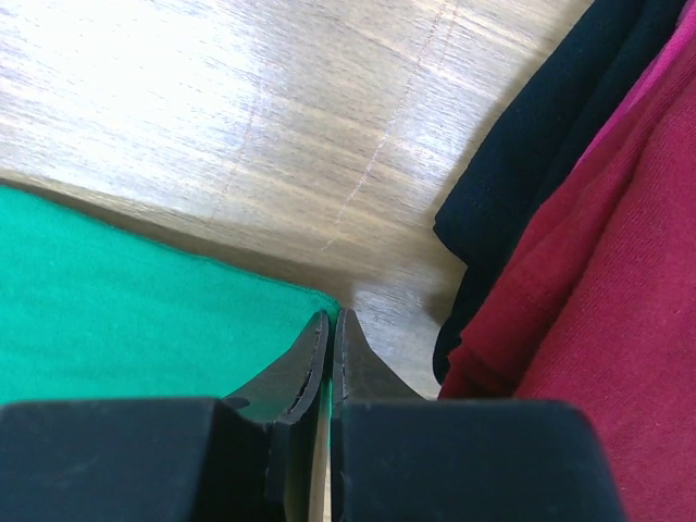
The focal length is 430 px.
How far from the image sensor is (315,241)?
0.562ft

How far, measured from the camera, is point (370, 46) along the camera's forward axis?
14.9 cm

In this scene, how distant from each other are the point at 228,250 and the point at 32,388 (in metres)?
0.108

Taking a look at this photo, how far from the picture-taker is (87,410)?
0.034 metres

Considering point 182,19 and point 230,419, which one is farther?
point 182,19

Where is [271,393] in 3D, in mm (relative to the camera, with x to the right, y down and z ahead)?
(-14, 24, 79)

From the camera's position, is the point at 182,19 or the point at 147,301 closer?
the point at 182,19

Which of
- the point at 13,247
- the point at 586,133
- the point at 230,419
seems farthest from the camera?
the point at 13,247

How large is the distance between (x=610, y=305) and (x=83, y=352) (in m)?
0.192

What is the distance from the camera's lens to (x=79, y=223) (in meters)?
0.164

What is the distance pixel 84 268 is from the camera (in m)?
0.168

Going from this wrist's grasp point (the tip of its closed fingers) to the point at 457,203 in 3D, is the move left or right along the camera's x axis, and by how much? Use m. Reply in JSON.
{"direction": "right", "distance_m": 0.043}

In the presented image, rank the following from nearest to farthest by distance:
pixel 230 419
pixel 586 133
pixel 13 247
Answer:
pixel 230 419
pixel 586 133
pixel 13 247

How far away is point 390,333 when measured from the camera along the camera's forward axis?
0.184 meters

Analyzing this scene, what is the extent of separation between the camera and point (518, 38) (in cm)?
14.8

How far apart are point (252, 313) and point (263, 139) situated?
68 mm

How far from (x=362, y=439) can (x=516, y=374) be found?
0.292 ft

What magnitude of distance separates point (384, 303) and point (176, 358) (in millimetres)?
90

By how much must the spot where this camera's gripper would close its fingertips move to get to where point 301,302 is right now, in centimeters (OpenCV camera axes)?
(-1.4, -0.4, 2.2)

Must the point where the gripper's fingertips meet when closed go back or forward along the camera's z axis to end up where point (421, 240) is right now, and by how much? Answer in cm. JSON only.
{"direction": "forward", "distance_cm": 2.1}

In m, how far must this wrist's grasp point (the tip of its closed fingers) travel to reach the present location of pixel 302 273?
0.034

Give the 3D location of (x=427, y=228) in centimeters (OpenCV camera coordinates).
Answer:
(3.0, -1.4, 16.9)

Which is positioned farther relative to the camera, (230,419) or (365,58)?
(365,58)

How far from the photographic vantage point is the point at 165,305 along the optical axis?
0.567 feet

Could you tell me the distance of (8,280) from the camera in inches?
6.63

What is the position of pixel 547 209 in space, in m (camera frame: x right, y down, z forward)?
(0.057, -0.016, 0.123)
